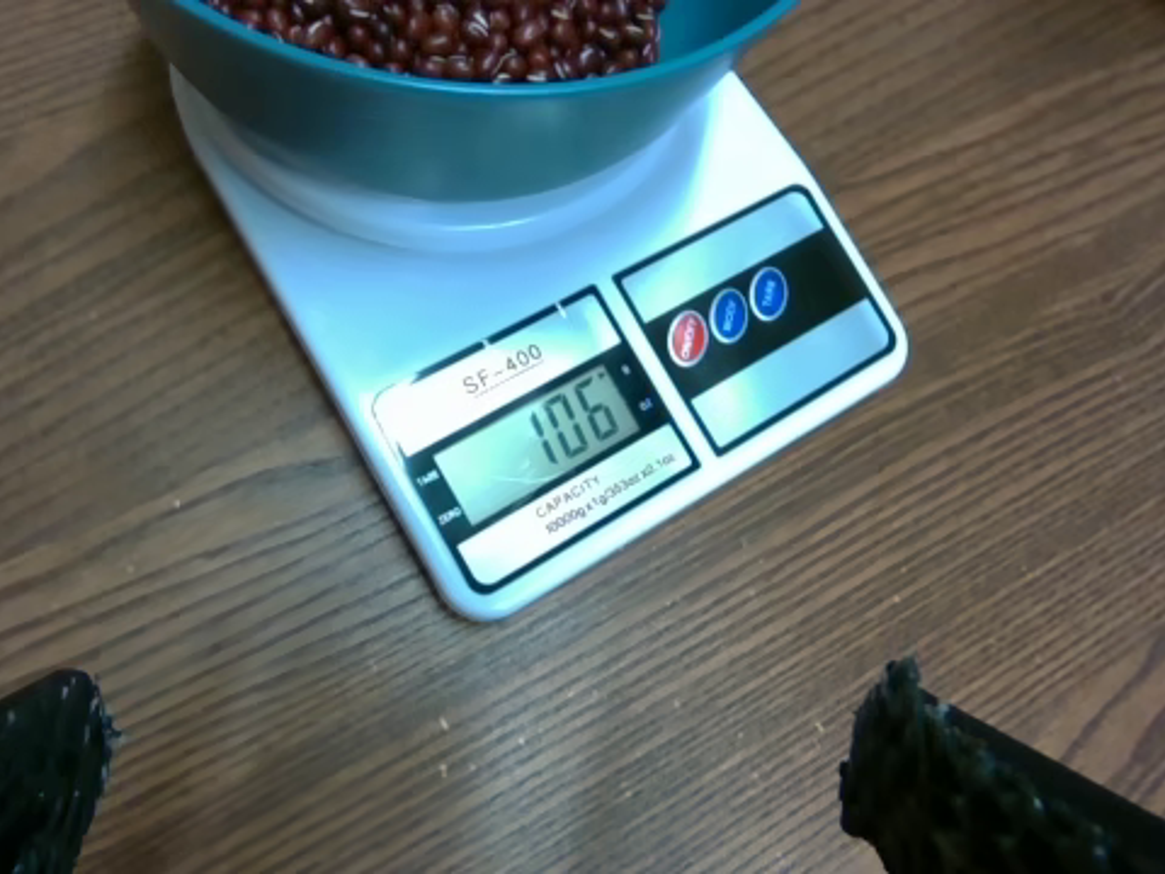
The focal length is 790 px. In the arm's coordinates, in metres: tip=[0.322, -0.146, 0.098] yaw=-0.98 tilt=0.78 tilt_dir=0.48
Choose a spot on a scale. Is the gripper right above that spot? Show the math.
Scale: at (549, 435)
Where the gripper would land: (441, 708)
Error right in the image ≈ 0.024 m
Error up in the image ≈ 0.067 m
Image right, in the arm's axes = (cos(yaw), sin(yaw)) = (cos(-0.98), sin(-0.98)) = (0.557, -0.830)
Image up, in the arm's axes = (-sin(yaw), cos(yaw)) = (0.830, 0.557)
Move = error right * image right + error up * image up = 0.024 * (0.557, -0.830) + 0.067 * (0.830, 0.557) = (0.069, 0.017) m
Target = tip + move = (0.322, -0.146) + (0.069, 0.017) = (0.391, -0.129) m
Length of the move = sqrt(0.069^2 + 0.017^2) = 0.071 m
Lined up (within 0.02 m)? 0.071 >= 0.02, so no
